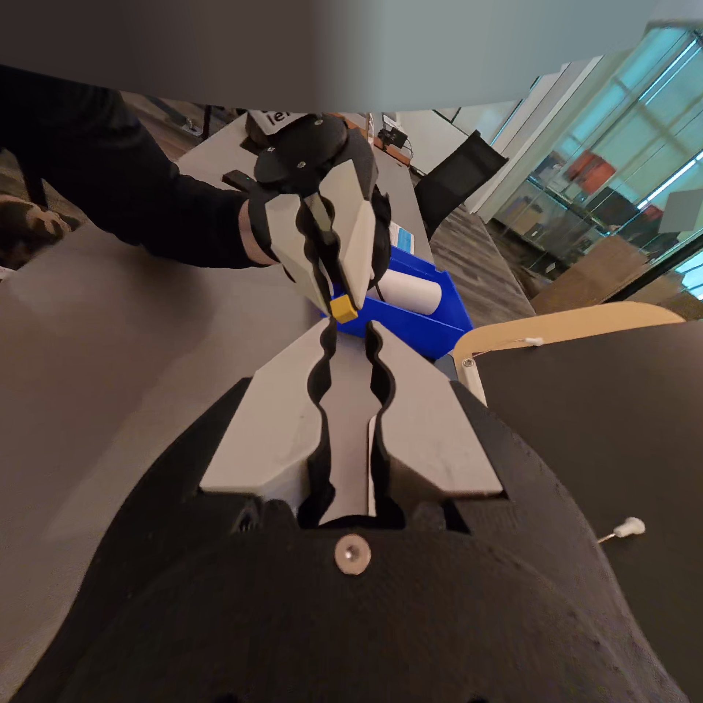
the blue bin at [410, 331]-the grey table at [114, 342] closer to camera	grey table
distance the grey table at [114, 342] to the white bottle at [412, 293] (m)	0.493
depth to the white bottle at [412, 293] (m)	0.605
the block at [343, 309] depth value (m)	0.153
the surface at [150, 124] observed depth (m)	1.999
